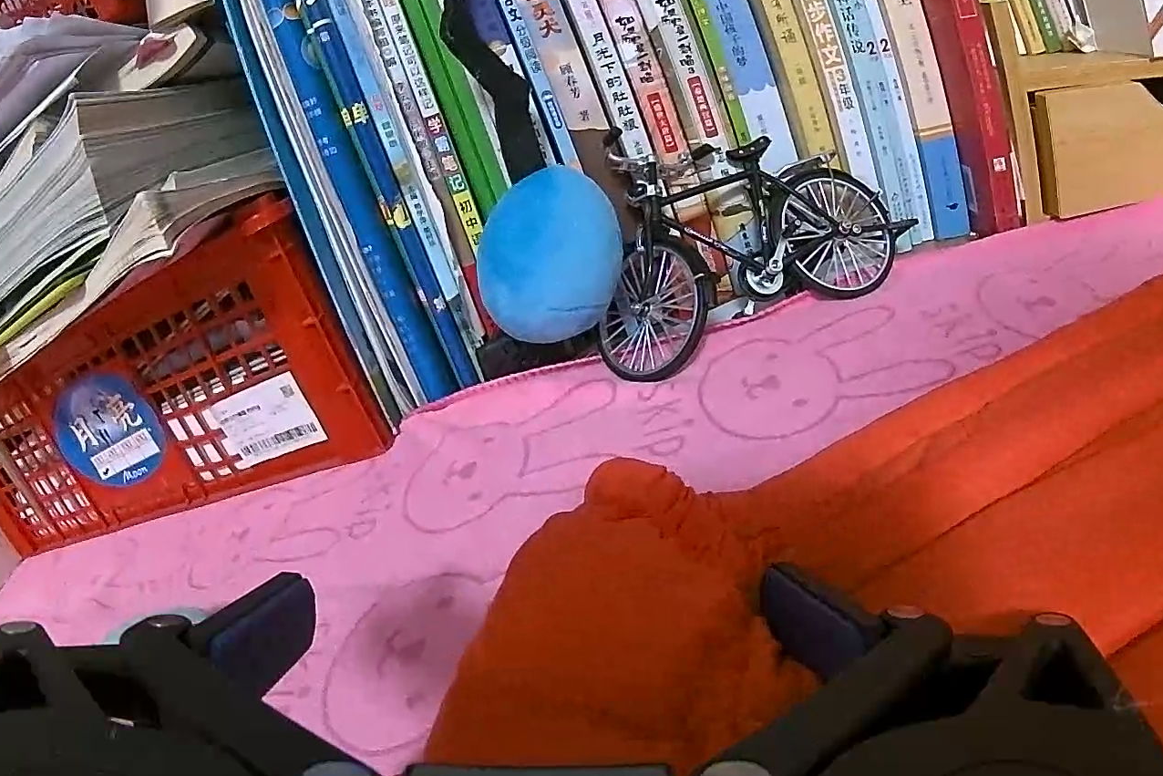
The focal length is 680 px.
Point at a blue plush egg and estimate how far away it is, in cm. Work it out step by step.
Position in the image: (549, 255)
Edges: (549, 167), (549, 343)
Span in pixels = 343 - 167 = 176 px
True span ≈ 7.7 cm
Depth = focal length * true span / span in pixels = 680 * 7.7 / 176 = 29.8 cm
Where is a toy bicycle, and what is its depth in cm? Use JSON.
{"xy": [827, 231], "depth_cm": 30.5}
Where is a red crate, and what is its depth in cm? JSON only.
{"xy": [234, 317], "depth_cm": 31.7}
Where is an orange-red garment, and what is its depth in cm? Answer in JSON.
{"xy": [594, 659], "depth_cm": 11.0}
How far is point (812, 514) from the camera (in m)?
0.148
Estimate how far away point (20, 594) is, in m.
0.361
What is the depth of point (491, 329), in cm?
33.2
